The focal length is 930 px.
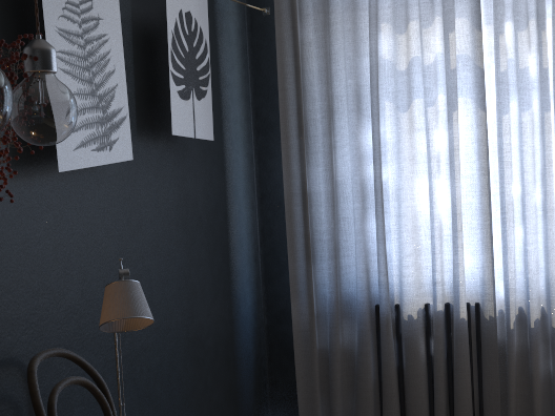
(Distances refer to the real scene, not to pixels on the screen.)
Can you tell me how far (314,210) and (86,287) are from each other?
1587 mm

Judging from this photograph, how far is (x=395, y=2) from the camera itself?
415cm

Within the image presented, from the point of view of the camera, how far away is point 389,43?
4209mm

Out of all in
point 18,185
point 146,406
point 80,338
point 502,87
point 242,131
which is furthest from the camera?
point 242,131

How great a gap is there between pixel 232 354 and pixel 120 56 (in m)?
1.62

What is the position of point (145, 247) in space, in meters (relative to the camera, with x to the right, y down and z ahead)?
(-0.47, 0.14, 3.40)

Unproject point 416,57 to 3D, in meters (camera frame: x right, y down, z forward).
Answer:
(0.63, -0.68, 4.18)

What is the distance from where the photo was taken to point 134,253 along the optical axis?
331cm

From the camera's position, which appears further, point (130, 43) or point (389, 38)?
point (389, 38)

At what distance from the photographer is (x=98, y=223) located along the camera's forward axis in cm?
308

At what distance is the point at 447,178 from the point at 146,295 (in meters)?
1.53

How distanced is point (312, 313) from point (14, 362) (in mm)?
1941

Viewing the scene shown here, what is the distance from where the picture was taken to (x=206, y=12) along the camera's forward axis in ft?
12.4

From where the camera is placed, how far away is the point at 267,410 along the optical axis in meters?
4.61

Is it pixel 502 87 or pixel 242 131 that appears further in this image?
pixel 242 131

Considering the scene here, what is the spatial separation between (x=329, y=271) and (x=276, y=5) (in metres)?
1.24

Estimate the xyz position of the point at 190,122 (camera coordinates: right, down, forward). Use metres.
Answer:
(-0.32, -0.32, 3.56)

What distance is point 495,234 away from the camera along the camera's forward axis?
13.3ft

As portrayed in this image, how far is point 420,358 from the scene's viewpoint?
4.20 m

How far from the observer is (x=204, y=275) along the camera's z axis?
3.91 metres

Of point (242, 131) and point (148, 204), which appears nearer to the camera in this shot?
point (148, 204)

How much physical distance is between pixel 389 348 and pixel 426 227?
0.58 metres

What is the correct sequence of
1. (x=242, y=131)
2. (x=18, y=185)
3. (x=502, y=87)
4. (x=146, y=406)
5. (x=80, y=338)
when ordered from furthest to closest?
(x=242, y=131), (x=502, y=87), (x=146, y=406), (x=80, y=338), (x=18, y=185)
